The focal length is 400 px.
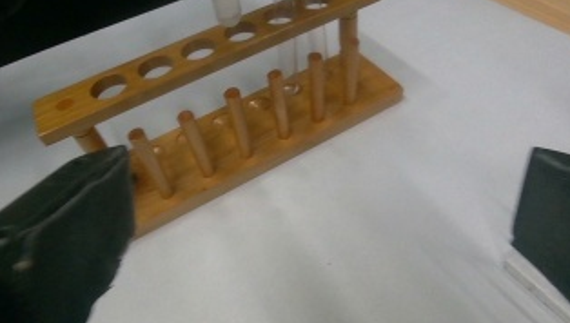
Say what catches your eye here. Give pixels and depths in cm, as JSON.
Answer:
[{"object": "wooden rack", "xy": [240, 124], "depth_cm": 25.2}]

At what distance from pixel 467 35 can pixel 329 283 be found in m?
0.273

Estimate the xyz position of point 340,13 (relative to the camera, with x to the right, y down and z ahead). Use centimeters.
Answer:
(3.8, -10.3, 26.8)

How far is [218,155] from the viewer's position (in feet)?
0.932

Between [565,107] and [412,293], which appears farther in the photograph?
[565,107]

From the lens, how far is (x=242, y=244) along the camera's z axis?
0.254 m

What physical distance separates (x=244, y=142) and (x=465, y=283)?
158 mm

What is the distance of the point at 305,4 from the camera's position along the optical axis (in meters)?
0.271

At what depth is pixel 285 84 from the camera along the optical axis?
12.35 inches

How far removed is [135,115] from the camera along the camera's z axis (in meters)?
0.343

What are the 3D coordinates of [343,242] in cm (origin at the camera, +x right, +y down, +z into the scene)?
(3.7, 5.0, 24.8)

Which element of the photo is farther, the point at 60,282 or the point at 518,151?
the point at 518,151

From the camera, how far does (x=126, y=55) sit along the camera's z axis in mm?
404

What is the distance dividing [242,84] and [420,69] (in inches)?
6.21

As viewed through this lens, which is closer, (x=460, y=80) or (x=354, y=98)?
(x=354, y=98)

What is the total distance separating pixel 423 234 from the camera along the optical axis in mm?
245

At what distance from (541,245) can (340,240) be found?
17.3 centimetres

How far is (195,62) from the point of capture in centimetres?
23.9
